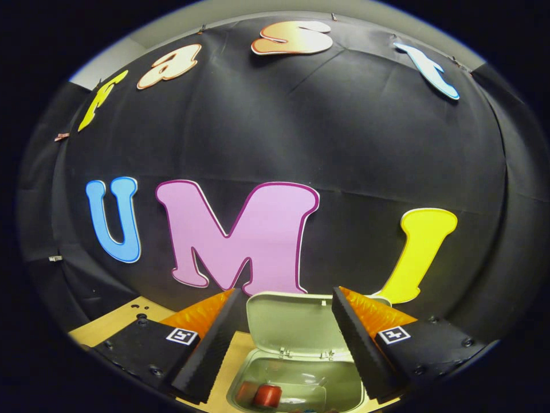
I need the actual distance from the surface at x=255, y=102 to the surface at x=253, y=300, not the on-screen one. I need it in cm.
That's roughly 35.6 centimetres.

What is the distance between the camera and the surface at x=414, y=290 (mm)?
Somewhere near 302 millimetres.

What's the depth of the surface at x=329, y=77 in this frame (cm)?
Depth: 25.0 centimetres.

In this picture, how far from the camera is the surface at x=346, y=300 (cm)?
The camera is 10.7 centimetres from the surface at x=346, y=300.

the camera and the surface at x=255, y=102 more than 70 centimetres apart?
no

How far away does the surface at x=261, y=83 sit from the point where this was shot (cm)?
Its depth is about 27.5 centimetres.

